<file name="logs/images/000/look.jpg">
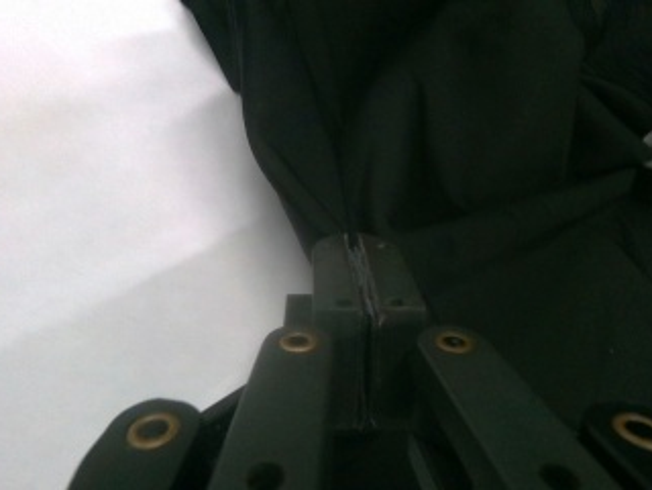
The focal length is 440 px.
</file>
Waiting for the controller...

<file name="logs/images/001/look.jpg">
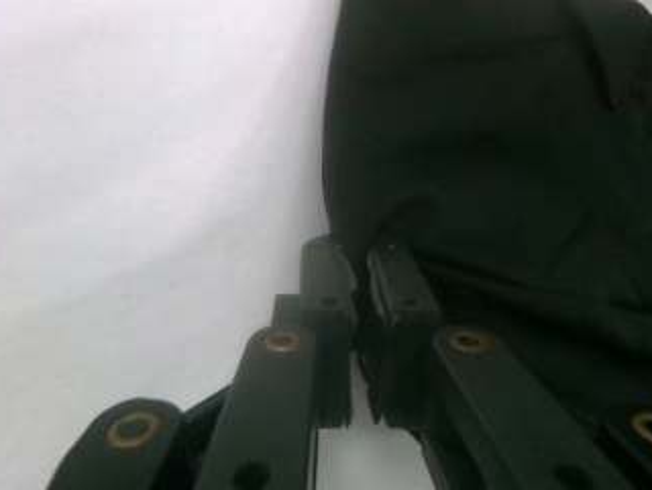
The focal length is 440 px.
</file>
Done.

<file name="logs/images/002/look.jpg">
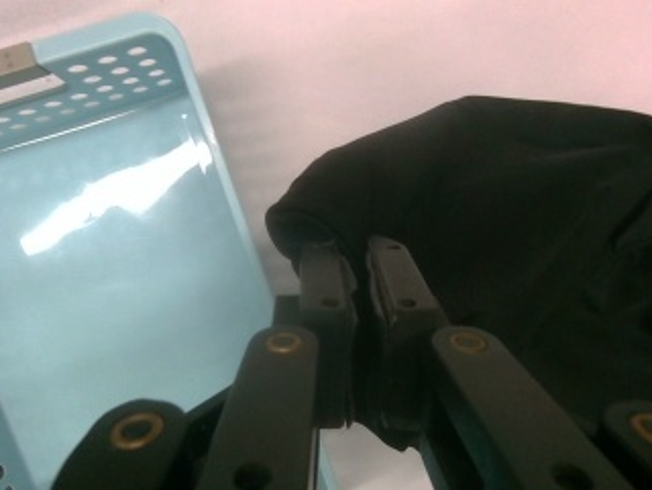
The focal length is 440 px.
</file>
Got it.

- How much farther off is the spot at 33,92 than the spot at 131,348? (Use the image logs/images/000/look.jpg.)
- roughly 2.1cm
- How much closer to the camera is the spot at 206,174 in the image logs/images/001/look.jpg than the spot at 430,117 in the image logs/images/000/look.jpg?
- 3.3cm
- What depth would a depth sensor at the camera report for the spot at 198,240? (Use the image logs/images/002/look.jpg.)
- roughly 28.5cm
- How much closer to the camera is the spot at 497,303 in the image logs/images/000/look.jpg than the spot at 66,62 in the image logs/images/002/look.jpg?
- 4.3cm
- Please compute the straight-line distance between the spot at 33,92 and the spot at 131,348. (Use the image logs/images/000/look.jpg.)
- roughly 8.3cm
